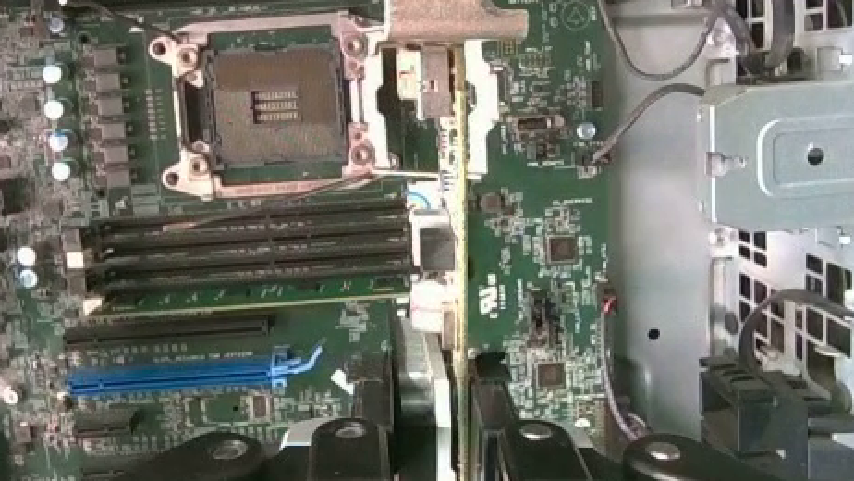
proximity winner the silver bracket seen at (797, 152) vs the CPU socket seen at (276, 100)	The silver bracket
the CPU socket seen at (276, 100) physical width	3.3 inches
